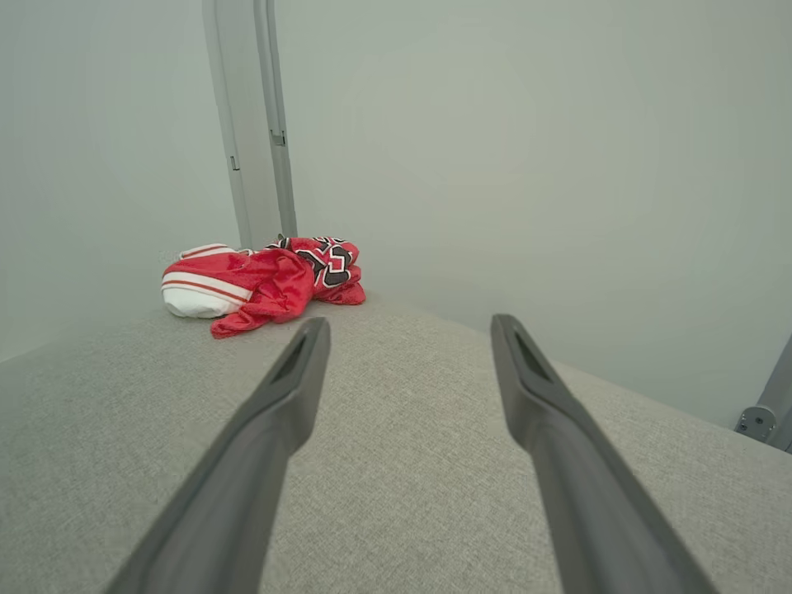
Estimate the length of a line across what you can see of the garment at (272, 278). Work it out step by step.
True size ≈ 20.7 cm
Edges: (165, 302), (354, 260)
Size in pixels = √((354 − 165)² + (302 − 260)²) = 194 px
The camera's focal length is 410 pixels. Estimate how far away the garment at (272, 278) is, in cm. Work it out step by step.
Depth = focal length × true size ÷ size in pixels = 410 × 20.7 ÷ 194 = 43.7 cm
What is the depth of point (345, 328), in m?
0.41
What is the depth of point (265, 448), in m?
0.07
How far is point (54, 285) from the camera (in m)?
0.72
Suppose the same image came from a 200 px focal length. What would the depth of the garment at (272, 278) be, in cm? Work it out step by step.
Depth = focal length × true size ÷ size in pixels = 200 × 20.7 ÷ 194 = 21.3 cm
